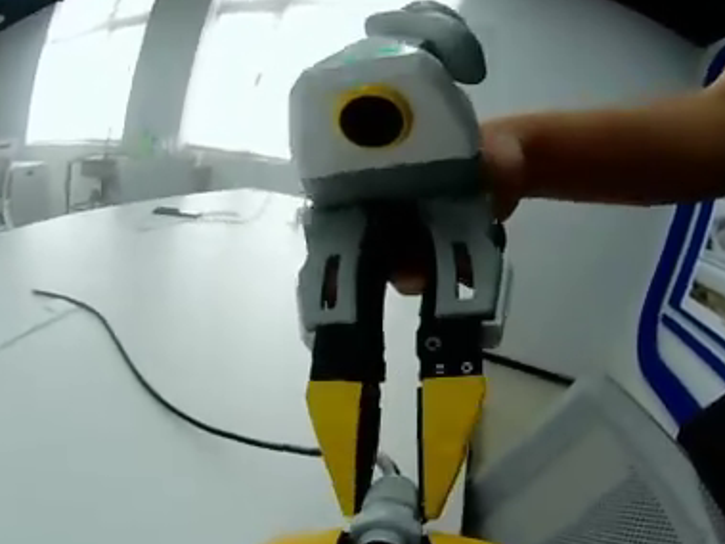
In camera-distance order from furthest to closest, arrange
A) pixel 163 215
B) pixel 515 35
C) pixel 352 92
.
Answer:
pixel 515 35, pixel 163 215, pixel 352 92

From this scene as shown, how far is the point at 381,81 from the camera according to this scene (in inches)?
5.35

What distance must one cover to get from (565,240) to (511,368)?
0.900 meters

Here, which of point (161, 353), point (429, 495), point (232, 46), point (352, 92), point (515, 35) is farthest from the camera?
point (232, 46)

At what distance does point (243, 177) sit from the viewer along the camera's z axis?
275.9cm

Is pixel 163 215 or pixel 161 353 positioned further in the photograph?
pixel 163 215

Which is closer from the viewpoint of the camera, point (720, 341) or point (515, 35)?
point (720, 341)

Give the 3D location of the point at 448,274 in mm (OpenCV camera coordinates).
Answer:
(33, 1, 153)

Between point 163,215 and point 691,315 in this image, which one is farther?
point 691,315

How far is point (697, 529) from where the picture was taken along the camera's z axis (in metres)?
0.137

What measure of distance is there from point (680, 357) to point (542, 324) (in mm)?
921

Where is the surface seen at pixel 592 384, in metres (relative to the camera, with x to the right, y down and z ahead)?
(0.191, 0.086, 0.289)

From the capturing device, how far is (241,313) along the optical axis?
0.618m

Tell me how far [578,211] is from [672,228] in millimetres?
563

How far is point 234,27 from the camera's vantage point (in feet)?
8.528

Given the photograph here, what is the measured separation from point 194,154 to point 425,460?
317.0 cm

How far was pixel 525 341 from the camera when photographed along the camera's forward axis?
232.5cm

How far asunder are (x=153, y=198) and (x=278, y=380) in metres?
1.619

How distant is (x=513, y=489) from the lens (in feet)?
1.000

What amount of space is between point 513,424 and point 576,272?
96.4 centimetres

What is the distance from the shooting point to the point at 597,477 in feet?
0.779

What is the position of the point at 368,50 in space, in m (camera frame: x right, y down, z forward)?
(0.001, -0.087, 0.142)

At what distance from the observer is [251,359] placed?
1.609 ft
